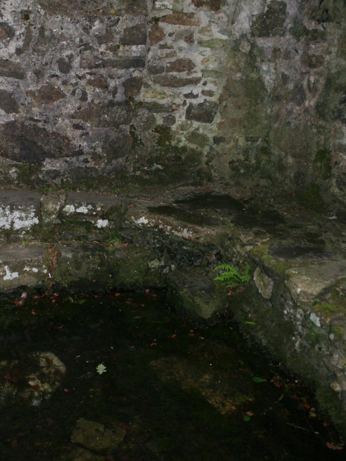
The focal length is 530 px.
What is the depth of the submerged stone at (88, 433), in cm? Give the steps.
Edge pixels: (73, 428), (111, 443)
Actual size ~ 22.4 cm
Apparent size = sqrt((111 - 73)**2 + (443 - 428)**2) = 41 px
Depth = focal length * actual size / apparent size = 530 * 22.4 / 41 = 289.6 cm
